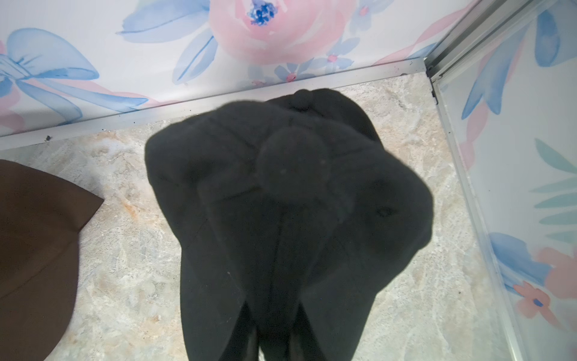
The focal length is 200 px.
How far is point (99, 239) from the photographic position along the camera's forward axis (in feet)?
0.810

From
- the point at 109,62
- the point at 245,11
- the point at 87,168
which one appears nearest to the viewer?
the point at 245,11

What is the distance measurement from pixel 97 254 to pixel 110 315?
0.069m

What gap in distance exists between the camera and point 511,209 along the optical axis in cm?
26.1

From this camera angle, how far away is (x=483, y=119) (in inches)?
10.72

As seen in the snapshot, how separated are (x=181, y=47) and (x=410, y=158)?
0.298 m

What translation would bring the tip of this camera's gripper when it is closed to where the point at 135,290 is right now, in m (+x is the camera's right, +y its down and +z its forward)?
(-0.166, 0.071, 0.144)

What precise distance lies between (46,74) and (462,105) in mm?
522

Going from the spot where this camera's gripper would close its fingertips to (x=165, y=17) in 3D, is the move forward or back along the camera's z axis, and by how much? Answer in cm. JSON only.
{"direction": "forward", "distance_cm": 8.8}

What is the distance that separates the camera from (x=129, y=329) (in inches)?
9.16

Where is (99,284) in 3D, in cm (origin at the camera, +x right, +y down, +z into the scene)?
(-20.9, 11.5, 24.0)

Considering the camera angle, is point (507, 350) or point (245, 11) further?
point (507, 350)

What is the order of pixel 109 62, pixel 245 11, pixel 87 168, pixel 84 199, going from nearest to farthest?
pixel 245 11
pixel 109 62
pixel 84 199
pixel 87 168

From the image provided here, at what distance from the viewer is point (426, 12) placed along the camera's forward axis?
231mm

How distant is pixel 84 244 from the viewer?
0.246 metres

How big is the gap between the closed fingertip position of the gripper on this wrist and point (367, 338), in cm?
21.0

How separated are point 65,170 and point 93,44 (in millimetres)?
161

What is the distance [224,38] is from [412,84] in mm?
249

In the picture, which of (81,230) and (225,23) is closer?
(225,23)

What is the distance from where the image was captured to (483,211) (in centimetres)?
29.3

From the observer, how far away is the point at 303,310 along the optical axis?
0.072 metres

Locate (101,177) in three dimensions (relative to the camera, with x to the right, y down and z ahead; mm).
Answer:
(-222, -3, 258)

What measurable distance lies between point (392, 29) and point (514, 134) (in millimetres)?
187

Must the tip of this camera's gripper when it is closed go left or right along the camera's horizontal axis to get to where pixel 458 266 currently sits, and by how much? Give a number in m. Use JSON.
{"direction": "right", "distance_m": 0.221}

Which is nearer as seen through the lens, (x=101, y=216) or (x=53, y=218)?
(x=53, y=218)

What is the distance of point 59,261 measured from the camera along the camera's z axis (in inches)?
9.09

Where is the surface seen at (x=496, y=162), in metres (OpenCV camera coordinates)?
(0.293, -0.022, 0.267)
